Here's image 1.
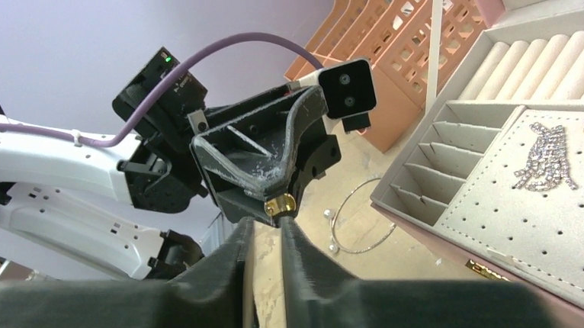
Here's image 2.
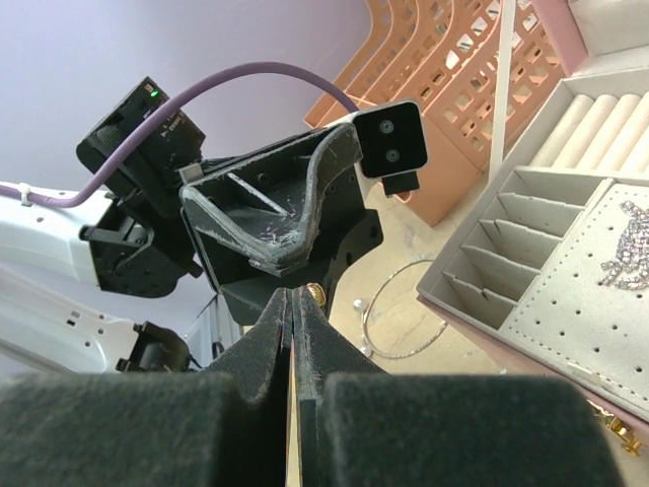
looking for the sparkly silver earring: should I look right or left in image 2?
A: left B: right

B

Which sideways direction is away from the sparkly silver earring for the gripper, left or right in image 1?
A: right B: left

B

